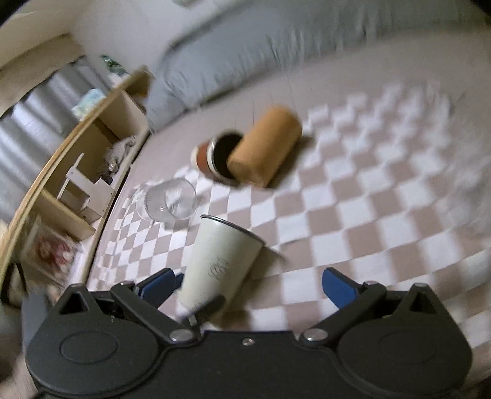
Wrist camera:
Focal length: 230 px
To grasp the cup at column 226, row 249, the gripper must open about 6.2 cm.
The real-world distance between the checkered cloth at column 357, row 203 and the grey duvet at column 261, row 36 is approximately 83.9 cm.
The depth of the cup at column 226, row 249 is 22.3 cm.
